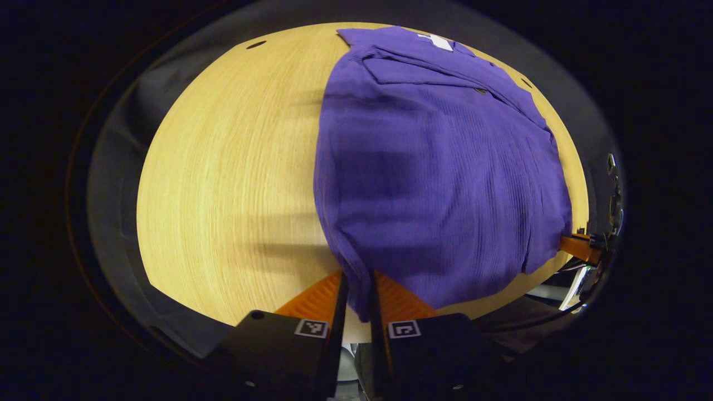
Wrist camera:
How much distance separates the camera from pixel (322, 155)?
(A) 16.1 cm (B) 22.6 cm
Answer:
(A) 16.1 cm
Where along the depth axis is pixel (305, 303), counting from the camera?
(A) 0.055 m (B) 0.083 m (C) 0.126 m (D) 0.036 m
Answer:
(B) 0.083 m
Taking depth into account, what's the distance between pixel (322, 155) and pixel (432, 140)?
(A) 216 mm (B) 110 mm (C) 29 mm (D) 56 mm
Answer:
(B) 110 mm
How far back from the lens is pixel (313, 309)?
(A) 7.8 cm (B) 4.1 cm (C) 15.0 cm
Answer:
(A) 7.8 cm
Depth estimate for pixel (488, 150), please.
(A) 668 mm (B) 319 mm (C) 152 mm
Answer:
(C) 152 mm
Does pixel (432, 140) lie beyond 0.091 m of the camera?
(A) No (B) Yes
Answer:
(B) Yes
